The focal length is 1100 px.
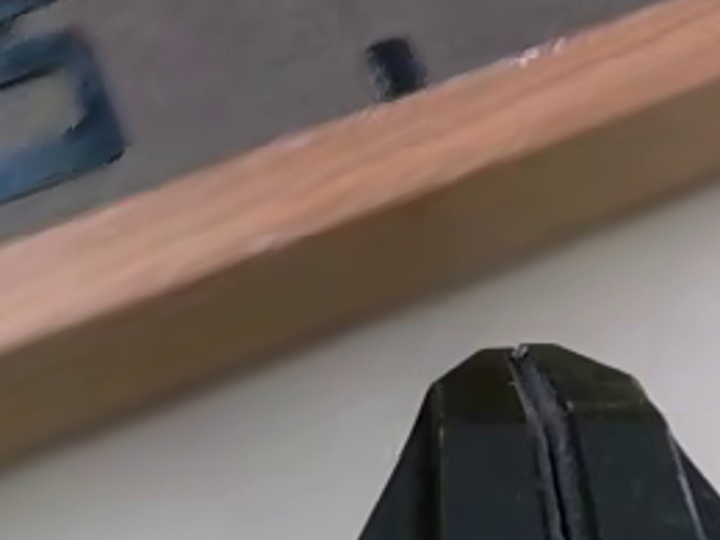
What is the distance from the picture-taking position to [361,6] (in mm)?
116

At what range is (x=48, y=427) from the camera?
113mm

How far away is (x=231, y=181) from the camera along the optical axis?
0.335ft

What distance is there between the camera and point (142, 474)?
4.56 inches

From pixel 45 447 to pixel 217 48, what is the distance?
0.149 ft

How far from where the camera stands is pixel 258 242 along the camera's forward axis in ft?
0.324

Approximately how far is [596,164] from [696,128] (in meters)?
0.012

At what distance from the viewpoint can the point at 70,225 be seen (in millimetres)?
105

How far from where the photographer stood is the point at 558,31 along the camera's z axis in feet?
0.365

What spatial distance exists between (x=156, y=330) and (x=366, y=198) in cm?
2.4

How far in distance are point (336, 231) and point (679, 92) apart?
0.035 m

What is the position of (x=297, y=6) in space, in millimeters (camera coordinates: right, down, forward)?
(-6, -28, 117)

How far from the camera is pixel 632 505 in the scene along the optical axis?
6.8 centimetres

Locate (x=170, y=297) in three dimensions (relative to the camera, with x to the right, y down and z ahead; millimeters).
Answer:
(-17, 3, 100)

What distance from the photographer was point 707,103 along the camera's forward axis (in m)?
0.107

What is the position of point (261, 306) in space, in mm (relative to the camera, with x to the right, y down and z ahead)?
(-9, 3, 106)

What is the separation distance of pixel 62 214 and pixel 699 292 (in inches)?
2.70

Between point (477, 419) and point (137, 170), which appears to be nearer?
point (477, 419)

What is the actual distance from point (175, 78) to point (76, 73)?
11 millimetres
